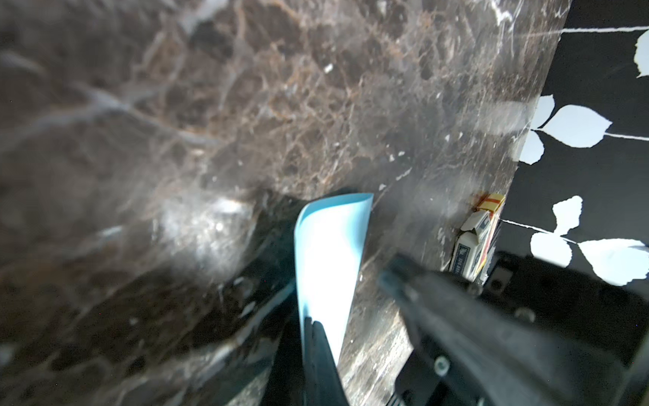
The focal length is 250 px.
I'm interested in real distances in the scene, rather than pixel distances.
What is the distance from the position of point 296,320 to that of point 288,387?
0.087ft

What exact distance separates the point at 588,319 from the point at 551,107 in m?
0.64

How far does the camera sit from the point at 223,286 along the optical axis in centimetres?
6.7

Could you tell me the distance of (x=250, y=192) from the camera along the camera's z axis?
0.211ft

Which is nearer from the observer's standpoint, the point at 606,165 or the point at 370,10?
the point at 370,10

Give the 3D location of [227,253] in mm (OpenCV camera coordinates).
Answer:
(-25, 12, 65)

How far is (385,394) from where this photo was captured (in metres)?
0.25

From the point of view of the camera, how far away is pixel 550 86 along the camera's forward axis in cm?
55.4

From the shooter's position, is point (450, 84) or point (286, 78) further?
point (450, 84)

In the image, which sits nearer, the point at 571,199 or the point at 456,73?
the point at 456,73

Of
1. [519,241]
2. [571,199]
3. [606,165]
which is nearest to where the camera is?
[606,165]

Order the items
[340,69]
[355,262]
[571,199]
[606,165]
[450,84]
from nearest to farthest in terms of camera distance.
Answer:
[340,69], [355,262], [450,84], [606,165], [571,199]

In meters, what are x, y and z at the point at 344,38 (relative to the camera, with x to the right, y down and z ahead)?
(0.006, -0.046, 0.073)

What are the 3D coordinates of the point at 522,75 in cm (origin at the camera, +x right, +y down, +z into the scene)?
(23.6, -14.3, 31.1)

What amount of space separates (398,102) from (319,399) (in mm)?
102

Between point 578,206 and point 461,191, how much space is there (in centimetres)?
53.8

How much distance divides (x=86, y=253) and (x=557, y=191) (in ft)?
2.59

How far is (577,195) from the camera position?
58.0 centimetres

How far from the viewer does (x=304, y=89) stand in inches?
2.65

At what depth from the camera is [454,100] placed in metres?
0.16

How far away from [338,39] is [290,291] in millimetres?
78

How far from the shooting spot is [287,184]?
73 mm

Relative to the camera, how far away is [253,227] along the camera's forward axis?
2.70 inches
